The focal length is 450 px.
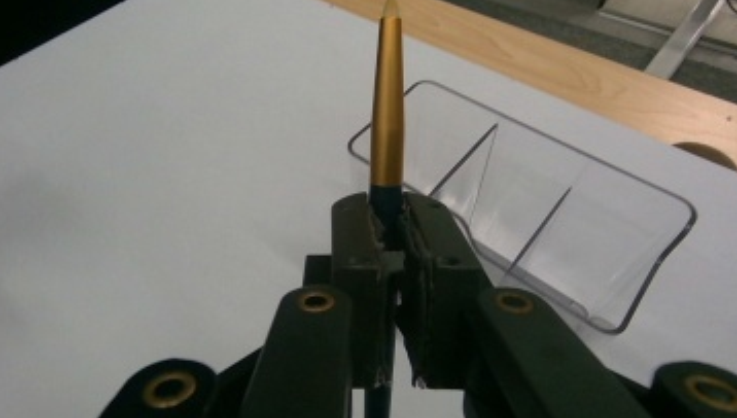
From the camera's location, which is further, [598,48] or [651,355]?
[598,48]

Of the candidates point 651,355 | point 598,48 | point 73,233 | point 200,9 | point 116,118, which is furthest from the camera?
point 598,48

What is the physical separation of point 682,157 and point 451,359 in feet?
1.06

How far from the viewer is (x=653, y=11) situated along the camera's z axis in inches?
60.19

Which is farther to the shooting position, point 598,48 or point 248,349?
point 598,48

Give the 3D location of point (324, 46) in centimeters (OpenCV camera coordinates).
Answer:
(-4.1, -15.0, 41.2)

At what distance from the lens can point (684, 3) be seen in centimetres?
155.4

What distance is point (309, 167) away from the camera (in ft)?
1.07

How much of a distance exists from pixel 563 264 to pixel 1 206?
15.09 inches

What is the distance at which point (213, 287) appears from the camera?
27.2 centimetres

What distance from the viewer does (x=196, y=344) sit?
9.87 inches

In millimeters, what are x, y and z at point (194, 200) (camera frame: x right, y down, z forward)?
(-124, -6, 311)

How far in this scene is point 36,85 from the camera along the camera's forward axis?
0.39 m

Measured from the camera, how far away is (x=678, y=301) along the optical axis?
0.856ft

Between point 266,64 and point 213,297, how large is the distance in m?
0.23

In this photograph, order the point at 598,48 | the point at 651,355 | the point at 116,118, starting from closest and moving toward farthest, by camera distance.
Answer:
the point at 651,355 → the point at 116,118 → the point at 598,48

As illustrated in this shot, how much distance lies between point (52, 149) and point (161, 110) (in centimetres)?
9.1

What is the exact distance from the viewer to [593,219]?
0.22 metres

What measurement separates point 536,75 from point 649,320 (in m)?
0.24

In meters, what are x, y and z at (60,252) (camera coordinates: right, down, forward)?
(-0.208, 0.029, 0.289)

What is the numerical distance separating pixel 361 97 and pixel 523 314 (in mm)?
319

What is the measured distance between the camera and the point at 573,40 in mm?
1473

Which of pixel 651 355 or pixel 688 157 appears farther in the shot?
pixel 688 157
